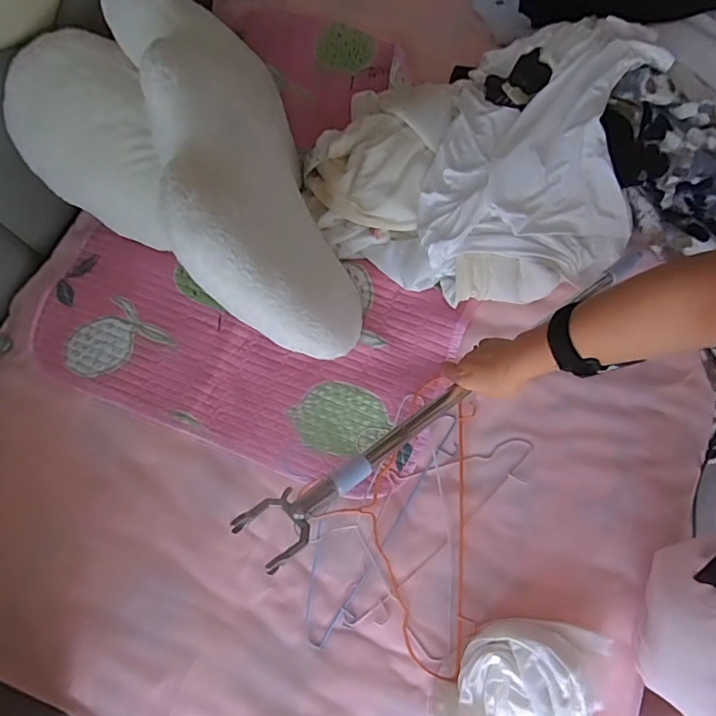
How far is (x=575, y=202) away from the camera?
81.2cm

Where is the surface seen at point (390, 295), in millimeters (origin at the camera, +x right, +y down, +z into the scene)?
(59, -101, 884)

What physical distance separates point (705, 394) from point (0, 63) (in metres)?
1.174

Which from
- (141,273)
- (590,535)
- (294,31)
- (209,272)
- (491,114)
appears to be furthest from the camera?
(294,31)

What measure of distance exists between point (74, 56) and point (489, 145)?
2.138 ft

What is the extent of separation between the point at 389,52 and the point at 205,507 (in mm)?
916

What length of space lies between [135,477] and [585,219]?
2.652 feet

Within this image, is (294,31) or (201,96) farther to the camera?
(294,31)

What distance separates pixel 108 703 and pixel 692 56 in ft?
4.497

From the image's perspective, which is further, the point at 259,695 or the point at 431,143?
the point at 431,143

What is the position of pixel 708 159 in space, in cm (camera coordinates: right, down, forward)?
(54.9, -30.7, 79.3)

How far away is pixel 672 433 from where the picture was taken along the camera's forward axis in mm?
744

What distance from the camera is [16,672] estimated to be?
73.1 cm

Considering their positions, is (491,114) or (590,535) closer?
(590,535)

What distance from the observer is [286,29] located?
46.32 inches

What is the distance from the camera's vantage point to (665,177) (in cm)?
81.4

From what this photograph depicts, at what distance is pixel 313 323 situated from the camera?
0.710 metres

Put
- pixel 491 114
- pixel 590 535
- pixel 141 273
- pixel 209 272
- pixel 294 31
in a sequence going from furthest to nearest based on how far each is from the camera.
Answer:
pixel 294 31
pixel 141 273
pixel 491 114
pixel 590 535
pixel 209 272

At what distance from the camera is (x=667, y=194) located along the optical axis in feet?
2.719

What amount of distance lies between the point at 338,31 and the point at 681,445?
0.989 m

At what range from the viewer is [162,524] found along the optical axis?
0.782 m

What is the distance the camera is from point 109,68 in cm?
89.8

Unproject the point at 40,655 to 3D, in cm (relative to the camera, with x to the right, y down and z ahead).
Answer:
(-45.3, 43.1, 73.7)
